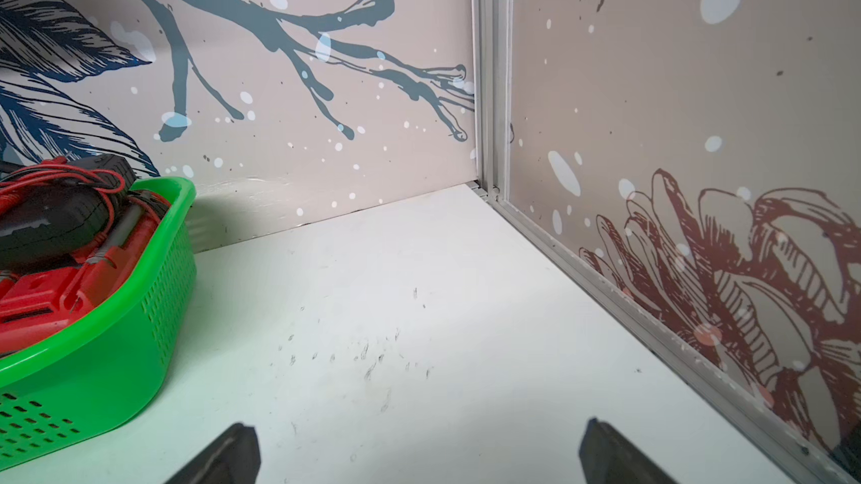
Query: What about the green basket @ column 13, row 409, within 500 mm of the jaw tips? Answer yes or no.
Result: yes
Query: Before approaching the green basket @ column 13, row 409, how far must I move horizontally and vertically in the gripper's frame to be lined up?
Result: 232 mm left, then 77 mm down
